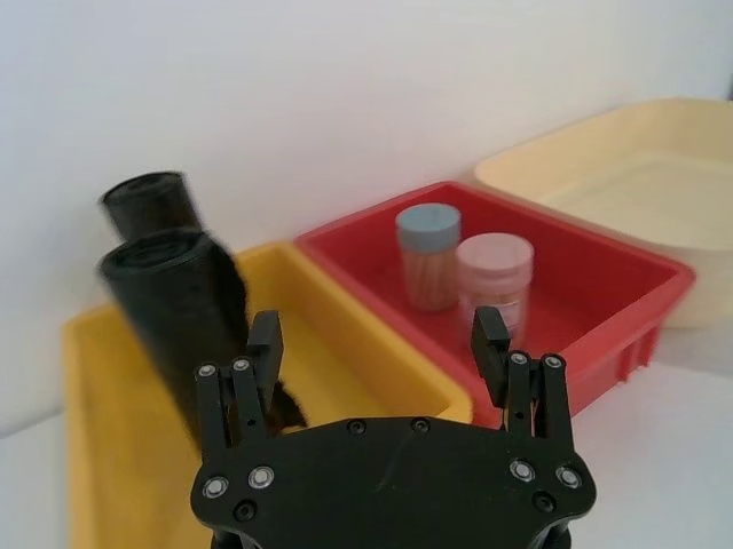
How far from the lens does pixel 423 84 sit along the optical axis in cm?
41.7

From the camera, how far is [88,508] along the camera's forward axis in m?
0.20

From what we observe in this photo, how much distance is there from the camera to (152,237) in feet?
0.67

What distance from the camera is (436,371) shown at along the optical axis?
0.24 metres

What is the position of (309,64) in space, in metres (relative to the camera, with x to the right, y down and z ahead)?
(-0.044, -0.166, 0.352)

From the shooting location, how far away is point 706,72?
0.68m

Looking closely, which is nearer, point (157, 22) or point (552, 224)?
point (157, 22)

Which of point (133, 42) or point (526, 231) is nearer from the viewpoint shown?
point (133, 42)

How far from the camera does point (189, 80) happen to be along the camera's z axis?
0.31 meters

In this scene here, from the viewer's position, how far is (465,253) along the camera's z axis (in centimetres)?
31.6

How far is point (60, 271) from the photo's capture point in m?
0.31

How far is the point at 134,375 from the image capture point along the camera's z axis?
0.36 m

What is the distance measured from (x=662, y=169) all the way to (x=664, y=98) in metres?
0.09

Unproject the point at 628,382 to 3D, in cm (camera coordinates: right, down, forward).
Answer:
(18.2, 7.4, 31.0)

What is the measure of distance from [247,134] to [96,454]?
0.779ft

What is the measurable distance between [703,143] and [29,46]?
71.0 centimetres

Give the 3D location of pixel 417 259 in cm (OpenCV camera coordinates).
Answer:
(4.2, -1.4, 36.5)

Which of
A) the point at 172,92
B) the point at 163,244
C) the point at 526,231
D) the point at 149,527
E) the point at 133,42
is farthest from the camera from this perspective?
the point at 526,231

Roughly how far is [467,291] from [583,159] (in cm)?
36.1

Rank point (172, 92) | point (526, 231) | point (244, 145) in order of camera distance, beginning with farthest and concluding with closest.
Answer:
point (526, 231) → point (244, 145) → point (172, 92)

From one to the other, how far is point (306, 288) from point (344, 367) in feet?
0.23

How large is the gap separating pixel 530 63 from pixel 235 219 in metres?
0.35

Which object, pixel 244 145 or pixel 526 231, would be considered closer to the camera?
pixel 244 145
